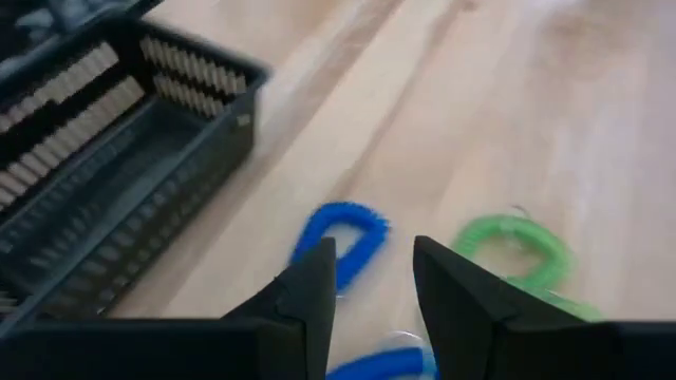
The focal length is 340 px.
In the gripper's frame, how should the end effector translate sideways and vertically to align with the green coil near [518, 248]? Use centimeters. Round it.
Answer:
Right 8 cm; down 3 cm
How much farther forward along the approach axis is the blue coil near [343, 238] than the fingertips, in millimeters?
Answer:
61 mm
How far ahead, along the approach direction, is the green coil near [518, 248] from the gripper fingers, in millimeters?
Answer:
53 mm
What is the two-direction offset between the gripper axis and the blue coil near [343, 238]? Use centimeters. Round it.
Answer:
Left 1 cm; down 3 cm
